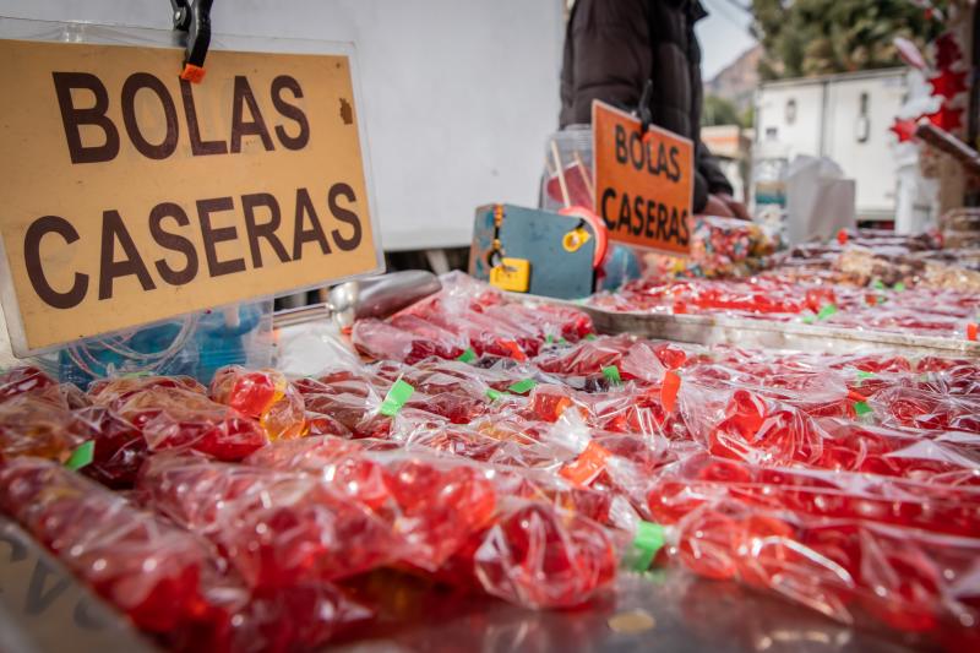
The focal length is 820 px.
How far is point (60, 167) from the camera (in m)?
0.586
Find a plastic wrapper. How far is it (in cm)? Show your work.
Location: (475, 518)
Opposite edges: (266, 449), (615, 566)
Apparent size = √((615 − 266)² + (566 − 449)²) = 368 px
Real size ≈ 19.2 cm
Distance from the camera = focal length × real size / apparent size = 820 × 19.2 / 368 = 42.8 cm
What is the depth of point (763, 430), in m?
0.532
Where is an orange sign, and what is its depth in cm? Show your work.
Location: (642, 181)
Opposite edges: (608, 104), (673, 252)
Apparent size = √((673 − 608)² + (252 − 104)²) = 162 px
Real size ≈ 23.8 cm
Distance from the camera = focal length × real size / apparent size = 820 × 23.8 / 162 = 120.5 cm
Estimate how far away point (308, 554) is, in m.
0.399
